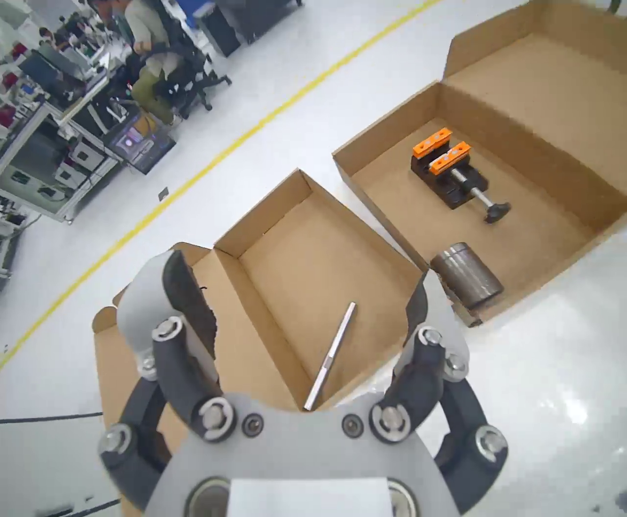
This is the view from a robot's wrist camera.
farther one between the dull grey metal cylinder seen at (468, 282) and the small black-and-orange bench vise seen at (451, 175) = the small black-and-orange bench vise
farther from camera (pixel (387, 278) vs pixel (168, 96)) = pixel (168, 96)
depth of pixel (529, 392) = 0.242 m
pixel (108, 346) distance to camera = 0.383 m
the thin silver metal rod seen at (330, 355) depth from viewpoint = 0.326 m
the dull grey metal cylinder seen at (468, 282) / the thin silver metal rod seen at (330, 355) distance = 0.197 m
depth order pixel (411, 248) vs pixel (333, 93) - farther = pixel (333, 93)
